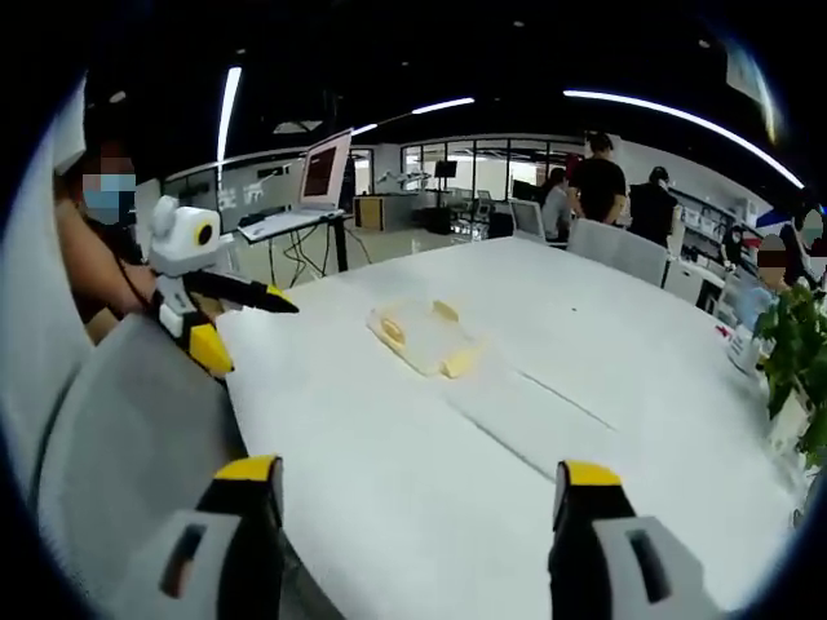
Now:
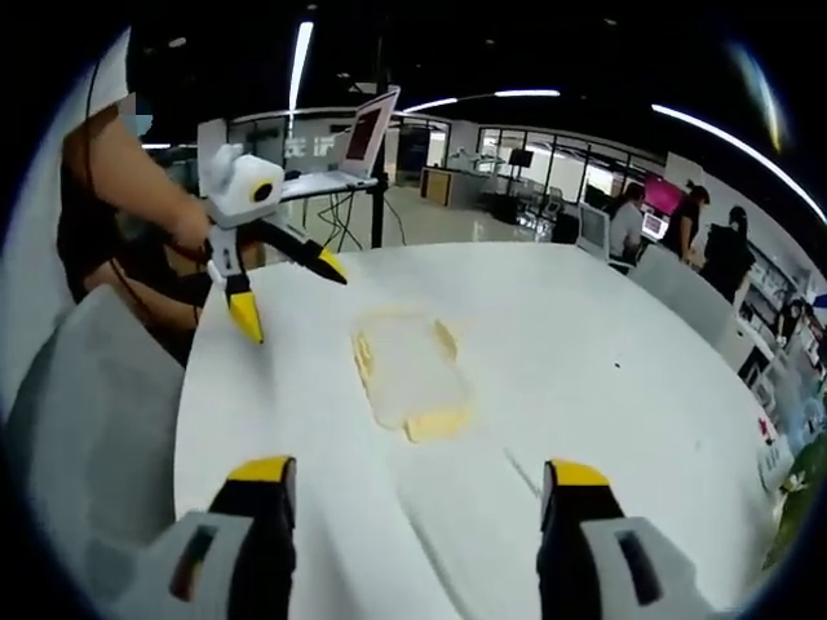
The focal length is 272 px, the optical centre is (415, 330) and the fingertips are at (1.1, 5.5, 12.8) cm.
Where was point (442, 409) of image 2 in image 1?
[463, 354]
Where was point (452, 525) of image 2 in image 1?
[506, 420]
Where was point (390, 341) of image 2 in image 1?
[409, 319]
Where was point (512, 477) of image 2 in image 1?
[531, 385]
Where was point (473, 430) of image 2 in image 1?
[491, 363]
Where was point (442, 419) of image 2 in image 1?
[466, 360]
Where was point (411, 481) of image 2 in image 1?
[461, 401]
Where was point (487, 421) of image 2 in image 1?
[498, 356]
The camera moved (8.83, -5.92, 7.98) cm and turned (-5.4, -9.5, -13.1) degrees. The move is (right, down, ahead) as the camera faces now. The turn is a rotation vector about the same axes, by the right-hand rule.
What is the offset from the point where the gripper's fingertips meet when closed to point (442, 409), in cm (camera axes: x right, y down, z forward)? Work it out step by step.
Match in image 1: (463, 354)
Lens distortion: small
With the camera's turn undone = (463, 354) rotated by (5.4, 9.5, 13.1) degrees = (506, 345)
Disparity in x = 506 − 442 = 64 px
Pixels from centre = 506 − 415 = 91 px
Depth = (focal length × move right − pixels from centre × move ahead) ÷ disparity = (272 × 8.83 − 91 × 7.98) ÷ 64 = (2401.76 − 726.18) ÷ 64 = 1675.58 ÷ 64 = 26.2 cm
Right of the camera ≈ 2.7 cm
Down from the camera ≈ 7.9 cm
From the fingertips = (right, down, depth) − fingertips = (2.7, 7.9, 26.2) − (1.1, 5.5, 12.8) = (1.6, 2.4, 13.4) cm
Between the fingers? no
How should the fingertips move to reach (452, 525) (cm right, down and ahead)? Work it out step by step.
Match in image 1: (506, 420)
Lens distortion: too large to triangulate
Depth by eye ≈ 17.3 cm
Right of the camera ≈ 3.0 cm
Down from the camera ≈ 15.4 cm
From the fingertips = (right, down, depth) − fingertips = (3.0, 15.4, 17.3) − (1.1, 5.5, 12.8) = (1.9, 9.9, 4.5) cm
Between the fingers? no
